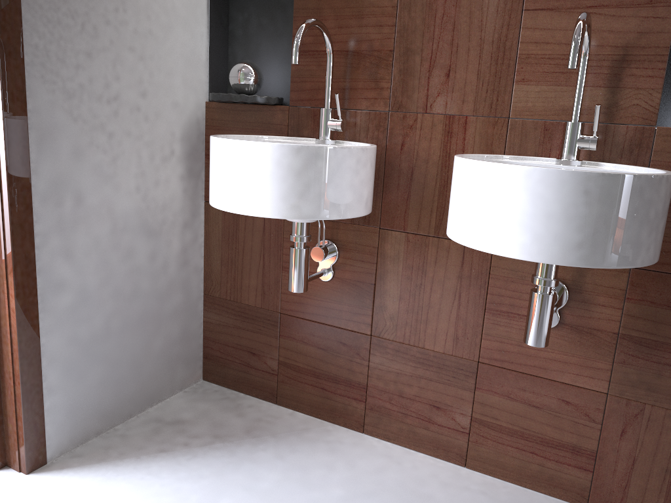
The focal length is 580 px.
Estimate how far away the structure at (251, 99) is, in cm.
175.9
